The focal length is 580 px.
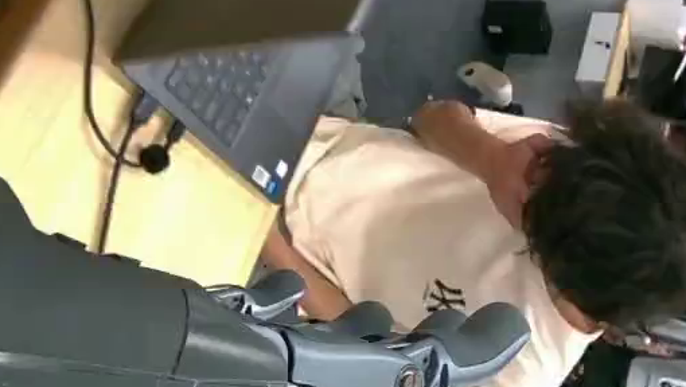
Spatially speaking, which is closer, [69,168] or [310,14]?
[310,14]

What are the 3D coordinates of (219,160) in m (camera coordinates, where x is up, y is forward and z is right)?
(0.032, 0.565, -0.118)

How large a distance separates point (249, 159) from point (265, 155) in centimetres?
2.5

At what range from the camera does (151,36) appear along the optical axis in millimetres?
410

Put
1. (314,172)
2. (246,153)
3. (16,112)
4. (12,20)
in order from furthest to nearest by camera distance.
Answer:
(314,172) > (246,153) > (16,112) > (12,20)

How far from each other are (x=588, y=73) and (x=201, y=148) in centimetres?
245.0

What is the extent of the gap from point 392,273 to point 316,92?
14.01 inches

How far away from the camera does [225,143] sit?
548mm

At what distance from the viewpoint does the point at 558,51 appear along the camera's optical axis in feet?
9.140

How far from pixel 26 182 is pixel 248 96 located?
215mm

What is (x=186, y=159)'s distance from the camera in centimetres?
52.7

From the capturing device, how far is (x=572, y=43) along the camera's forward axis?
2.759 metres

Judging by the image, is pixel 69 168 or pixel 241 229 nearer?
pixel 69 168

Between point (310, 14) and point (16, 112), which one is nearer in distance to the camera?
point (310, 14)

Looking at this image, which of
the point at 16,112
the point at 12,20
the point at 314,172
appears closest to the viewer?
the point at 12,20

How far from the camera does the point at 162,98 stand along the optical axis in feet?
1.559

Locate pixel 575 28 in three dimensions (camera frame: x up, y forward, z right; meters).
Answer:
(0.811, 2.767, 1.141)

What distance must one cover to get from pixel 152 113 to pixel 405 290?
0.528 m

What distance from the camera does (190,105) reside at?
1.650 feet

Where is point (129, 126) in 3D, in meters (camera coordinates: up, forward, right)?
(0.052, 0.458, -0.166)

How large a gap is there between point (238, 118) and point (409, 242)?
1.352 feet

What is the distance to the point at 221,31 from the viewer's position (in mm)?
349

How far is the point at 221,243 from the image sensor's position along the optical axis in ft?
1.929
